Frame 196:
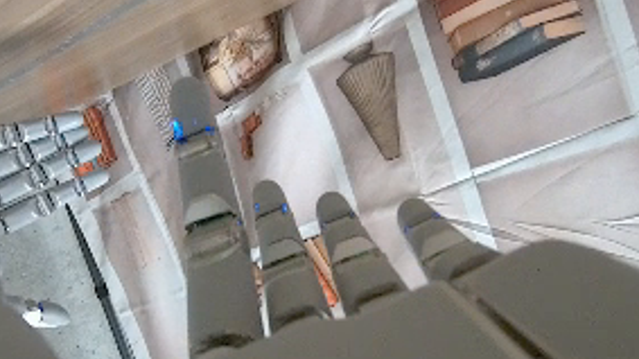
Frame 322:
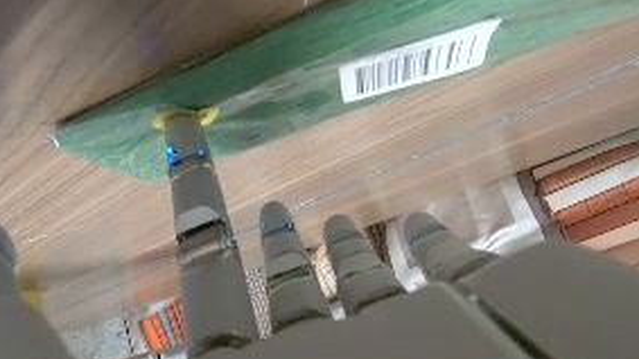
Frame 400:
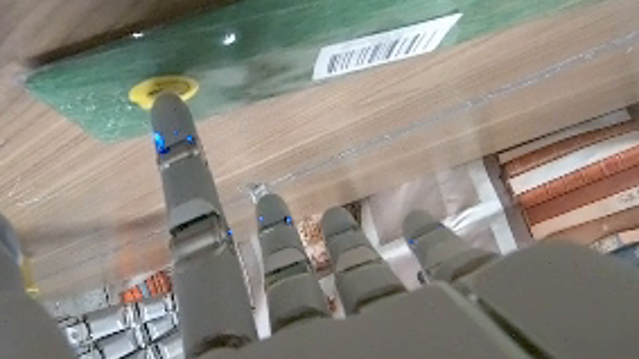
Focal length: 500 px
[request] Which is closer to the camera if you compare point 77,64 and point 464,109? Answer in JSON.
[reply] {"answer": "point 77,64"}
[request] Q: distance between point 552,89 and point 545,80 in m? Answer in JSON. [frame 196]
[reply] {"answer_m": 0.011}
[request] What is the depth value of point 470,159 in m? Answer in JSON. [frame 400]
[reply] {"answer_m": 0.625}
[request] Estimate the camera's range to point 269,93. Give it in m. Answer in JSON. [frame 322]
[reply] {"answer_m": 0.183}
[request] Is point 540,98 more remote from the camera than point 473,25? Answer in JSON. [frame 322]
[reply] {"answer": true}
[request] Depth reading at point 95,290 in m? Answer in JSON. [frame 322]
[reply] {"answer_m": 0.529}
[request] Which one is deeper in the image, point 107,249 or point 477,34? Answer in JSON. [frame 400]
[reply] {"answer": "point 107,249"}
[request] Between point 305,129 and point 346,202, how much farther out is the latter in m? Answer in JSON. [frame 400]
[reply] {"answer_m": 0.361}
